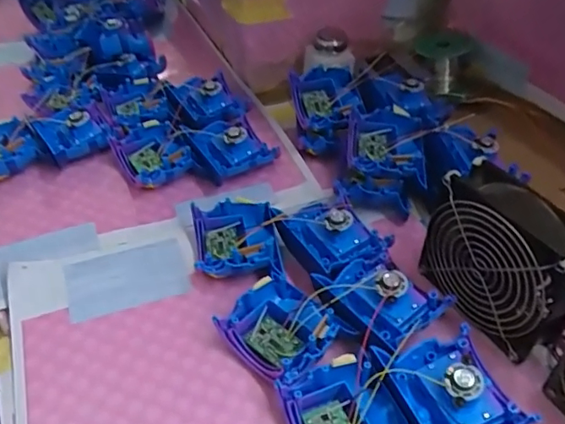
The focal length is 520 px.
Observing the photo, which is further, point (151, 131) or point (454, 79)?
point (454, 79)

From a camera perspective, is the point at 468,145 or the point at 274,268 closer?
the point at 274,268

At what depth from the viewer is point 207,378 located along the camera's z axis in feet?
1.342

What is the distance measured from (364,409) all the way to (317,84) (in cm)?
38.1

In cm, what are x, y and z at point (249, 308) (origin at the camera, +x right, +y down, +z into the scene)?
(-2.7, 7.9, 42.7)

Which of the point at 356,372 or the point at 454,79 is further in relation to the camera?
the point at 454,79

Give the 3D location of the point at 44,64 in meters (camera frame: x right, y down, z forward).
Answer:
(-0.325, -0.201, 0.705)

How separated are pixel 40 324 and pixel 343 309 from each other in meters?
0.256

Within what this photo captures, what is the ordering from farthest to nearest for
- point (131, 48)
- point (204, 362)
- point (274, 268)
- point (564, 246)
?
point (131, 48), point (274, 268), point (204, 362), point (564, 246)

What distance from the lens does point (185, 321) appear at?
45.0 cm

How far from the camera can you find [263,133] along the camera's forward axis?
0.630 metres

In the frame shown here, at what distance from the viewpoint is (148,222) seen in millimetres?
537

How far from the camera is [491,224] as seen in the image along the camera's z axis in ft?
1.299

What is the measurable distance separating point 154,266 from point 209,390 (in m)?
0.139

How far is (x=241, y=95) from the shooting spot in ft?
2.120

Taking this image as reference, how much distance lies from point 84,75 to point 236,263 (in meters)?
0.371

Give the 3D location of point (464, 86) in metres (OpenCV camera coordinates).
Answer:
(0.243, -0.168, 0.711)

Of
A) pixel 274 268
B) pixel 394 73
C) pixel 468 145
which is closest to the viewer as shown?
pixel 274 268

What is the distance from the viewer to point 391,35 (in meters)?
0.751

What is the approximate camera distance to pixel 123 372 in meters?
0.415

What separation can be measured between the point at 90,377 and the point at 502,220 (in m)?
0.335

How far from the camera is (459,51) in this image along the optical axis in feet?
2.215

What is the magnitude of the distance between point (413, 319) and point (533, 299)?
0.090 meters
